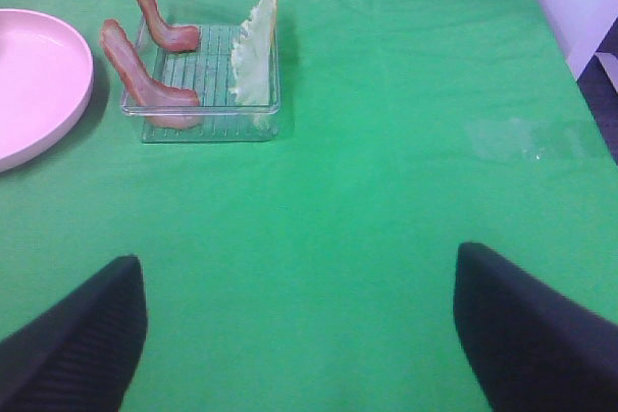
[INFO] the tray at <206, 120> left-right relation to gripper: Left.
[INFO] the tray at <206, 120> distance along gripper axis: 33cm.
